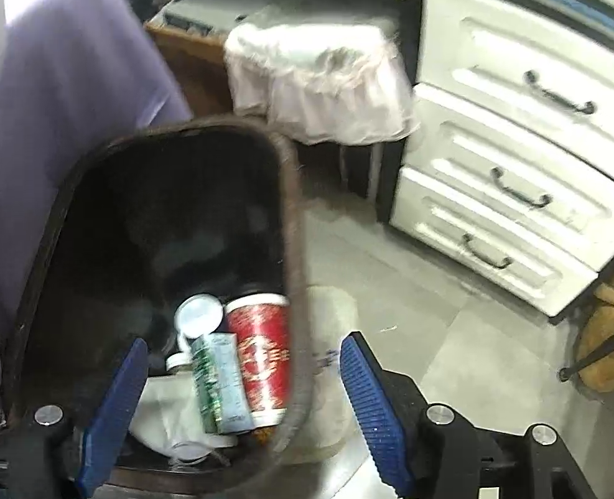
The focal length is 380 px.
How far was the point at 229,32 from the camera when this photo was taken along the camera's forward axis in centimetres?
71.4

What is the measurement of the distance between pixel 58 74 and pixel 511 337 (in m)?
0.88

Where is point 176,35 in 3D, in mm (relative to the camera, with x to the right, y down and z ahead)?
(-303, -528, 793)

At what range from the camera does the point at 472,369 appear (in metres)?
0.71

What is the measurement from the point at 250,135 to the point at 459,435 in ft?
0.96

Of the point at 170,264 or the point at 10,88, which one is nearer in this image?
the point at 10,88

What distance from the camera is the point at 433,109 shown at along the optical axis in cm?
55.1

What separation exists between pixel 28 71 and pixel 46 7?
0.161ft

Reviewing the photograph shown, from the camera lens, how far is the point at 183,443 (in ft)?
1.23

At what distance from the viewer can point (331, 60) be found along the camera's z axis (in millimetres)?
554

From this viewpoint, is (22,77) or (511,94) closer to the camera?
(22,77)

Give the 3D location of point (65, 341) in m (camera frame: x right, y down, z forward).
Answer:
(-0.194, 0.077, 0.260)

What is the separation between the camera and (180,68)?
905mm

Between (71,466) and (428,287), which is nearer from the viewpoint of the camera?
(71,466)

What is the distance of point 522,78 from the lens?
0.43 meters

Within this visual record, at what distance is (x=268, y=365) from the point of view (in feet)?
1.43

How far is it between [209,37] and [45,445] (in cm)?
87.8
